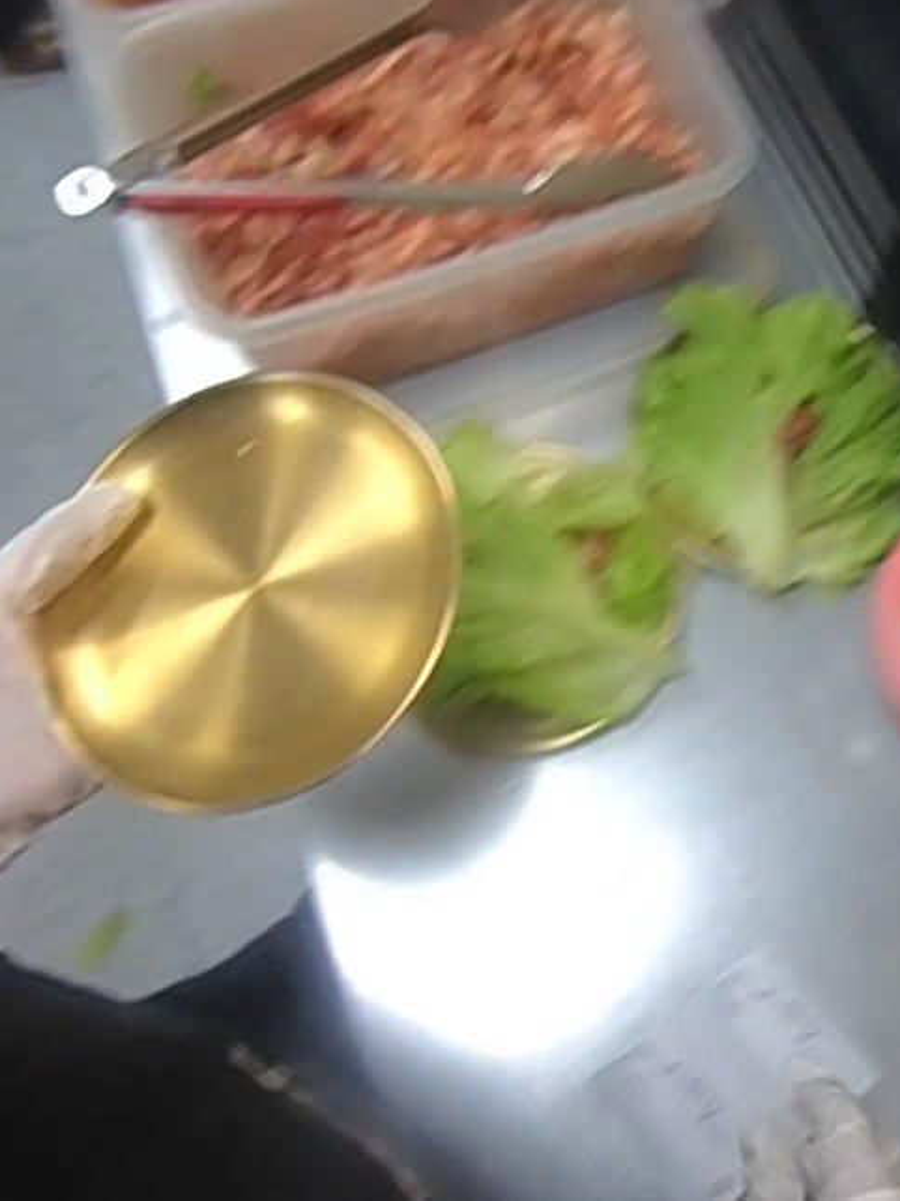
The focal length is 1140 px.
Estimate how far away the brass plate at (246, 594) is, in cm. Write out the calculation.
Edge pixels: (248, 374), (248, 811)
True size ≈ 16.3 cm
Size in the image = 811 − 374 = 437 px
Distance = focal length × true size ÷ size in the image = 1140 × 16.3 ÷ 437 = 42.5 cm
